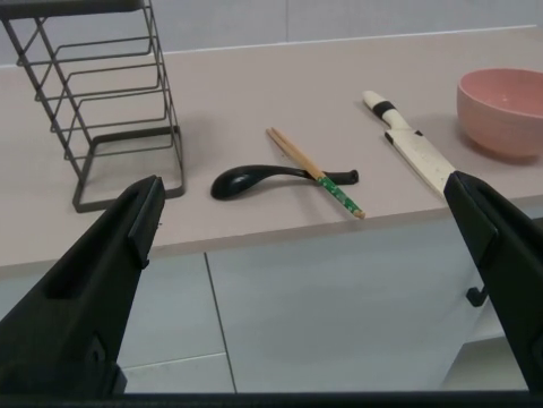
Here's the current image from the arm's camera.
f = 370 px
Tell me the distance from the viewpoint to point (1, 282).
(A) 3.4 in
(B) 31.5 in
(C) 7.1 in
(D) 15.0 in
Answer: (D) 15.0 in
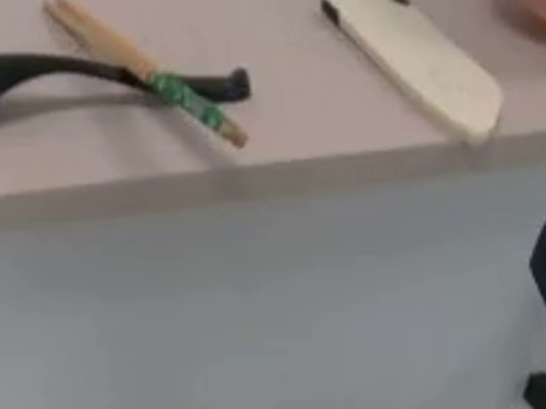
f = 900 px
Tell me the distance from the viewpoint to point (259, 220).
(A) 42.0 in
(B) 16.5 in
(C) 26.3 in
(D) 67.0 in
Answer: (B) 16.5 in
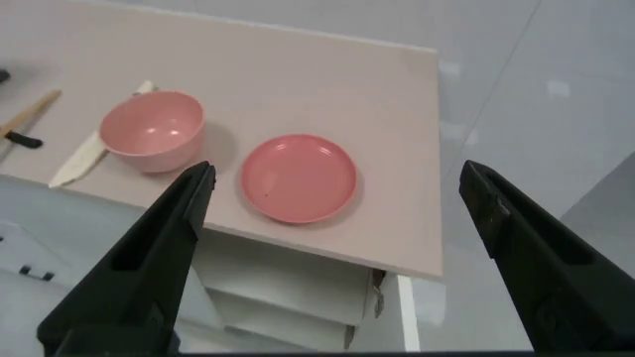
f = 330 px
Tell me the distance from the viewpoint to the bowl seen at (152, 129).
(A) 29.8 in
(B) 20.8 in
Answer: (B) 20.8 in
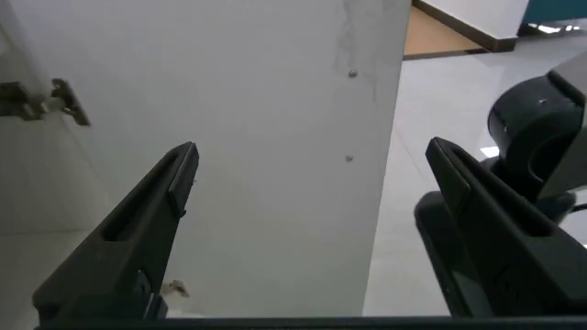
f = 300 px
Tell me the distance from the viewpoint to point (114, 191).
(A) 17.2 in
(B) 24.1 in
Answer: (A) 17.2 in
